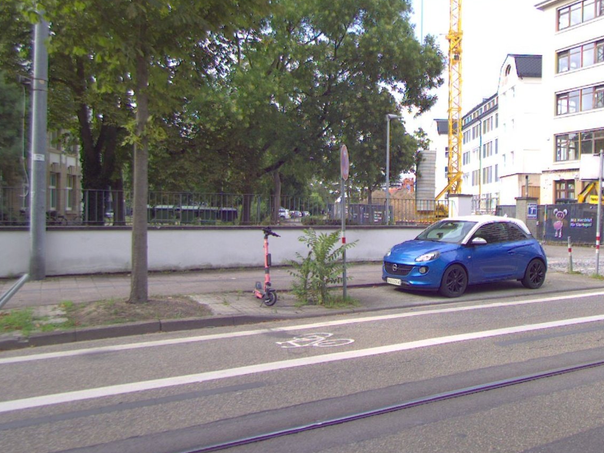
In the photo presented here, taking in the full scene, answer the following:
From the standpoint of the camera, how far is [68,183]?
36369 millimetres

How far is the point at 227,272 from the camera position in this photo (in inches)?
455

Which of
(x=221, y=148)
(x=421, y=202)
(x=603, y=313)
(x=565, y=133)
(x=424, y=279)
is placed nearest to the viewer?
(x=603, y=313)

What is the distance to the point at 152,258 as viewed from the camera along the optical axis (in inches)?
471

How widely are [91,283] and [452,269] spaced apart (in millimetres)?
6735

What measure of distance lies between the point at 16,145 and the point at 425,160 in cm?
3440

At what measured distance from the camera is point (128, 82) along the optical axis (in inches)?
307

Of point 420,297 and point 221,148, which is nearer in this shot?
point 420,297

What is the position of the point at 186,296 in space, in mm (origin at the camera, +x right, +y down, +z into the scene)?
(-1789, 1050, 8470)

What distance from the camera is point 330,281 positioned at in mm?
10515

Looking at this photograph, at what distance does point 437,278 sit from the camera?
9.58 meters

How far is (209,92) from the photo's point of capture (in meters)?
18.5

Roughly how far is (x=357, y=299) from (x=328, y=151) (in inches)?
739

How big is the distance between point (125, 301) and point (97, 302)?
38cm

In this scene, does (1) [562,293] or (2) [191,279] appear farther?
(2) [191,279]

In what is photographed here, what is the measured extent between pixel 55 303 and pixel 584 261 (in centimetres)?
1364

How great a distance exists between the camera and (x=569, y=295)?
935 centimetres

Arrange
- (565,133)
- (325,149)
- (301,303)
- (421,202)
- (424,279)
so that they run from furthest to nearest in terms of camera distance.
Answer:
1. (565,133)
2. (421,202)
3. (325,149)
4. (424,279)
5. (301,303)

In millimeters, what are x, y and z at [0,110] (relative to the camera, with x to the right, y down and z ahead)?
(-8660, -3239, 15942)

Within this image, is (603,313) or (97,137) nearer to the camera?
(603,313)

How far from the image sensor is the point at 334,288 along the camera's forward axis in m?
9.81

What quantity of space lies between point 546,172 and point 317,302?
4606 cm

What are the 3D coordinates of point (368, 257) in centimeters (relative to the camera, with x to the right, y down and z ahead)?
(185, 82, 1436)
